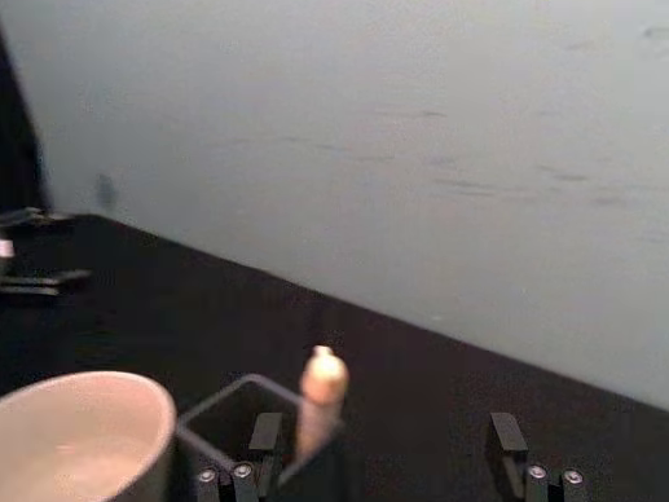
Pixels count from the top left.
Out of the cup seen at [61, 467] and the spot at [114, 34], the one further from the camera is the spot at [114, 34].
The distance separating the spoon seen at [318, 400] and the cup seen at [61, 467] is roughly 24.2 cm.
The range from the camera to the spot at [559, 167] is 40.1 cm.
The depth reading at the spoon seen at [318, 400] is 21.2 cm.
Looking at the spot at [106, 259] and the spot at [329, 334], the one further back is the spot at [106, 259].
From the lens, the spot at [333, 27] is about 49.4 cm away.
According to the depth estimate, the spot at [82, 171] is 91.2 cm from the camera.
